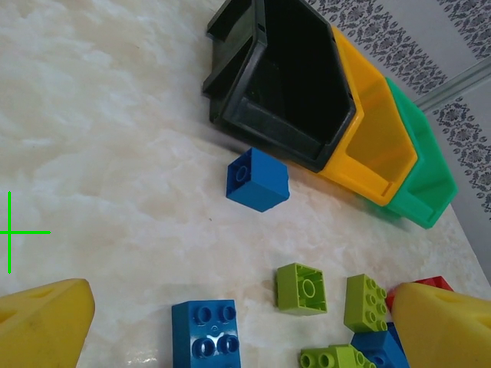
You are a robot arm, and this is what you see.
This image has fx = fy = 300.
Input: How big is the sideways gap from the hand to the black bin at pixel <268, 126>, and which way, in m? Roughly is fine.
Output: right: 0.02
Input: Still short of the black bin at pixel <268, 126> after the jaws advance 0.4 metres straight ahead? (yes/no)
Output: no
